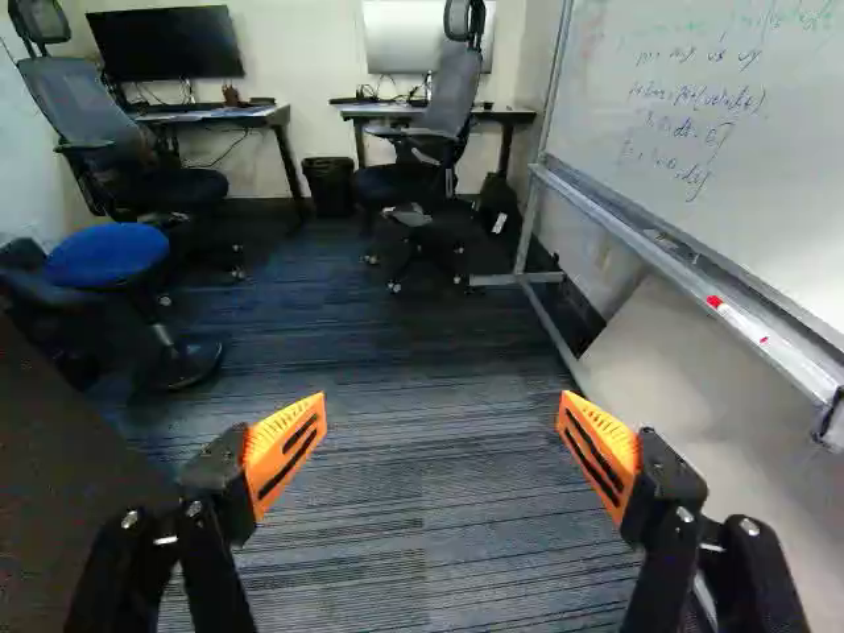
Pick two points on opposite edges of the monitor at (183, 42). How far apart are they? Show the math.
Real size ≈ 80.4 cm
Endpoints: (99, 47), (235, 40)
Apparent size = √((235 − 99)² + (47 − 40)²) = 136 px
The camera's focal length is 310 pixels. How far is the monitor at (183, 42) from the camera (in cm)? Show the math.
Distance from the camera = focal length × real size / apparent size = 310 × 80.4 / 136 = 183.3 cm
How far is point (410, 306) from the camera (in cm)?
166.9
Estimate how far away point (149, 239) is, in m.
0.981
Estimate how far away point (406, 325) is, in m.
1.552
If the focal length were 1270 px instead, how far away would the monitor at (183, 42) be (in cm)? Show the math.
Distance from the camera = focal length × real size / apparent size = 1270 × 80.4 / 136 = 750.8 cm
